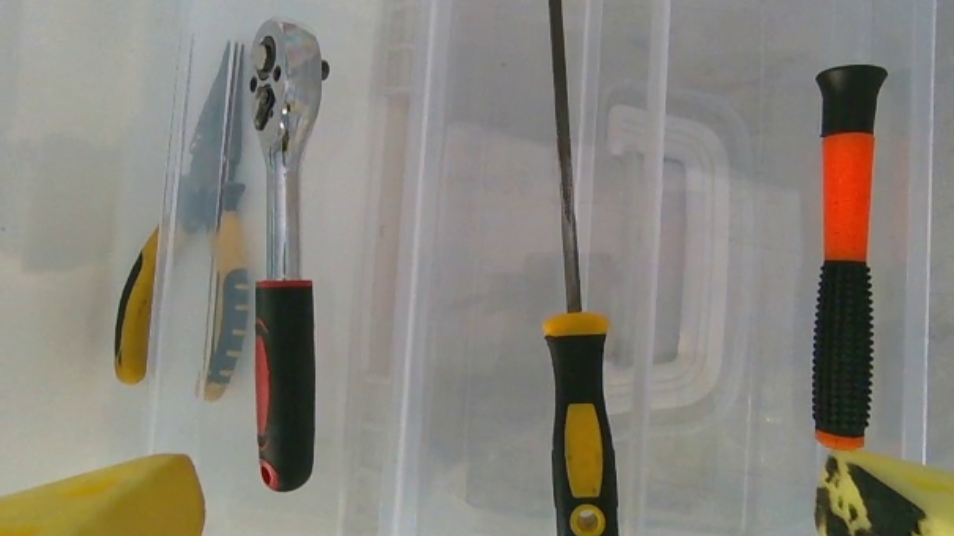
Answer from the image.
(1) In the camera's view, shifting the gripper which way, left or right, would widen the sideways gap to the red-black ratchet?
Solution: Right.
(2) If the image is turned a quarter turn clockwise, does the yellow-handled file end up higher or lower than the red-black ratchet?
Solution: Lower.
